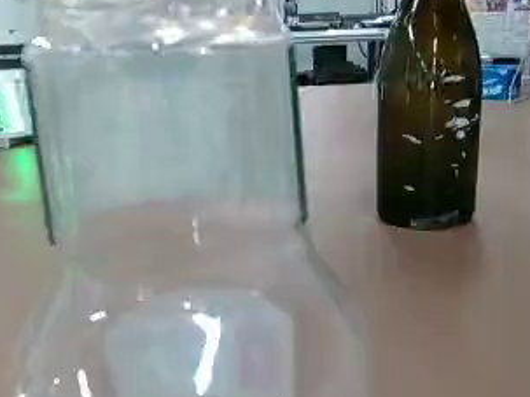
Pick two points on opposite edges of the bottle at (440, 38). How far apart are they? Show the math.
Actual size ≈ 6.8 cm
Endpoints: (389, 38), (474, 38)
Apparent size = 474 - 389 = 85 px
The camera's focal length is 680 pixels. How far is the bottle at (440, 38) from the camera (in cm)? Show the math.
Distance = focal length × actual size / apparent size = 680 × 6.8 / 85 = 54.4 cm
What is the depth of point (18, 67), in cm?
104.8
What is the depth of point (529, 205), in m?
0.629
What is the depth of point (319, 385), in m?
0.098
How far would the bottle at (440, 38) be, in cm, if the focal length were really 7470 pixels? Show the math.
Distance = focal length × actual size / apparent size = 7470 × 6.8 / 85 = 597.6 cm
